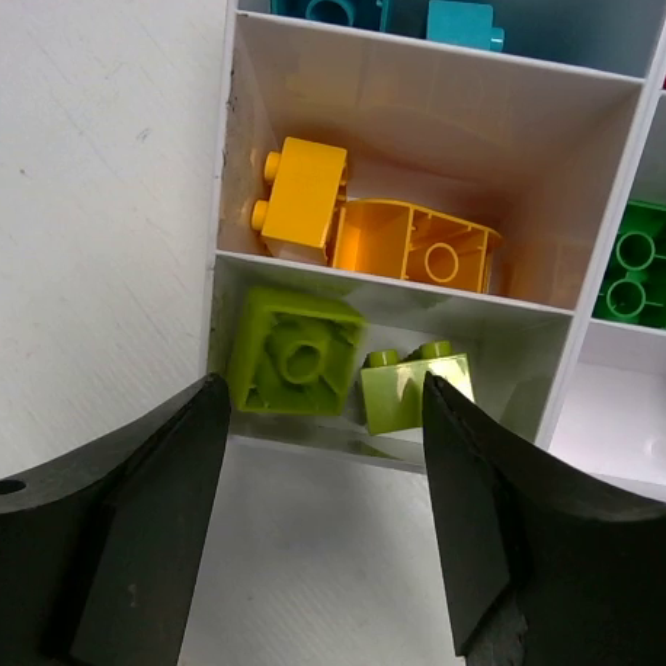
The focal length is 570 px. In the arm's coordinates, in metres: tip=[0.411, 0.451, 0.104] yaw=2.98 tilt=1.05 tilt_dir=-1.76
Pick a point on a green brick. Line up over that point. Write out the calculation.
Green brick: pixel (640, 287)
Spot straight below the gripper: (323, 391)
Gap right in the picture ~ 0.107 m
Gap up in the picture ~ 0.037 m
Picture right, in the arm's axes = (cos(yaw), sin(yaw)) = (cos(2.98), sin(2.98)) = (-0.987, 0.161)
Picture up, in the arm's axes = (-sin(yaw), cos(yaw)) = (-0.161, -0.987)
Move = gap right * picture right + gap up * picture up = 0.107 * (-0.987, 0.161) + 0.037 * (-0.161, -0.987) = (-0.112, -0.019) m
New position = tip + move = (0.411, 0.451) + (-0.112, -0.019) = (0.299, 0.432) m
Distance to move = sqrt((-0.112)**2 + (-0.019)**2) = 0.114 m
Lined up before the move (within 0.02 m)? 0.114 >= 0.02, so no
